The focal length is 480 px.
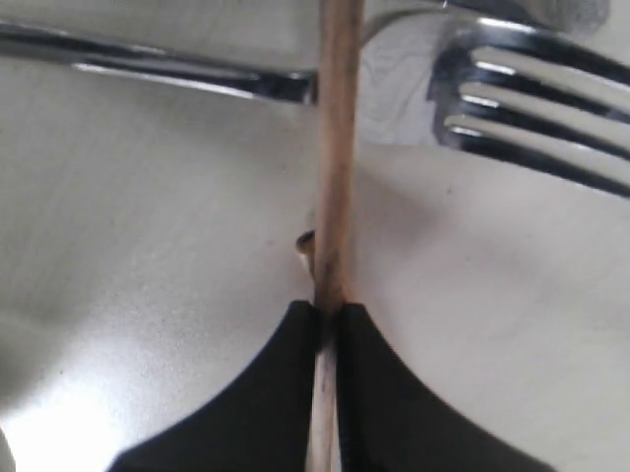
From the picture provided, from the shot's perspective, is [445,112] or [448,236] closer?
[445,112]

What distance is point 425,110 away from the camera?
0.09 m

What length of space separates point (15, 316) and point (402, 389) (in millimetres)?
95

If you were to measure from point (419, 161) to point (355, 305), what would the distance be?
0.04 meters

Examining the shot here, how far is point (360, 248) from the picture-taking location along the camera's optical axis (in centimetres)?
11.3

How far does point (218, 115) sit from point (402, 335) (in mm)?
81

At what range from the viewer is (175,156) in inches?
3.69

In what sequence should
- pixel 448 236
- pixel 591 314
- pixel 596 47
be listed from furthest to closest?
pixel 591 314
pixel 448 236
pixel 596 47

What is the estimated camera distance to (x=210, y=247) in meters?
0.11

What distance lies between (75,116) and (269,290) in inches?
2.26

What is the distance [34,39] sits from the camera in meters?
0.08

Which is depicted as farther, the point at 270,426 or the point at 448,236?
the point at 448,236

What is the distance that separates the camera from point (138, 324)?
123 millimetres

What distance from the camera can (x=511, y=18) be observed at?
8.2cm

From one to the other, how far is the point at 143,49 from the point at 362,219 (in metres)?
0.06

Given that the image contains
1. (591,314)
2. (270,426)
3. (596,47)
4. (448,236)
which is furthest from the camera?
(591,314)

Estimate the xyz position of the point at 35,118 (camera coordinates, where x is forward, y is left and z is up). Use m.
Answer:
(0.087, 0.050, 0.017)

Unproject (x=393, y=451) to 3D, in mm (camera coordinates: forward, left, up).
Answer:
(58, -9, -28)

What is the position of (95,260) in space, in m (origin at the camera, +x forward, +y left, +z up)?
(0.109, 0.049, -0.010)

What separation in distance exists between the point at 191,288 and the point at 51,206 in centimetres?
3.5

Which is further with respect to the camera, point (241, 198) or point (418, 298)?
point (418, 298)

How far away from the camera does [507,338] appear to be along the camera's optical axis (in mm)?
140

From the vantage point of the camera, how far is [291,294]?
121 millimetres
